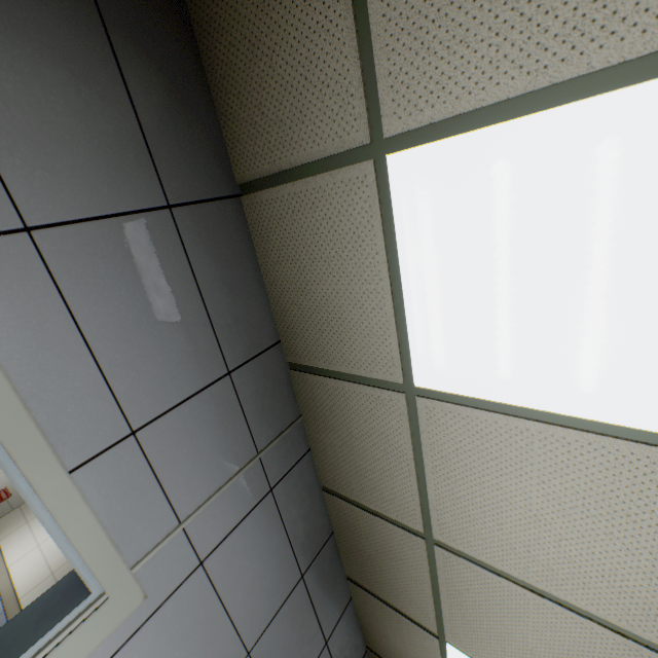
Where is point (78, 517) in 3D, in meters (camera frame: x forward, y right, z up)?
(1.20, -0.91, -0.69)

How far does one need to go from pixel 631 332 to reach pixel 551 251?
32 cm

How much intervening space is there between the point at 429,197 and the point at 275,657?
2830 millimetres

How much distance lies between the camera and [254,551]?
1909 mm

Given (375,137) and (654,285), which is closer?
(654,285)

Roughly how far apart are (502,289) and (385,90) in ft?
2.47

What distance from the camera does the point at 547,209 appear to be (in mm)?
941

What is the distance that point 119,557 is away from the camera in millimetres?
1319

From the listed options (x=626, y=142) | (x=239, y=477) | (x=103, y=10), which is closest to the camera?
(x=626, y=142)

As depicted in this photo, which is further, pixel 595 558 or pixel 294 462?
pixel 294 462

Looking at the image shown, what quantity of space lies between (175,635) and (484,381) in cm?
184

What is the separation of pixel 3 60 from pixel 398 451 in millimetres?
2106

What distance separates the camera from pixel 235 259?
166 cm

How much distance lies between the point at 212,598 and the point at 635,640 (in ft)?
6.25

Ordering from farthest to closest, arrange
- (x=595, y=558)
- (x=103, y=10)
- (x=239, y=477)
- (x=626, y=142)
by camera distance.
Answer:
(x=239, y=477) → (x=595, y=558) → (x=103, y=10) → (x=626, y=142)

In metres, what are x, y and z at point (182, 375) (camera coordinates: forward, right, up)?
(1.49, -0.66, -0.21)

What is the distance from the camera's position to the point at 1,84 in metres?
0.98

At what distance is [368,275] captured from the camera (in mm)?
1393

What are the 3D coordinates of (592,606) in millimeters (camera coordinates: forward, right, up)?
(1399, 1122, -1179)

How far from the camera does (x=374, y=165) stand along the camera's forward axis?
3.92ft

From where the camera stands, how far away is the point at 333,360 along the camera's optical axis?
5.71 feet

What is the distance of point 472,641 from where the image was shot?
203 centimetres

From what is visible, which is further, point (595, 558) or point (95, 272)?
point (595, 558)
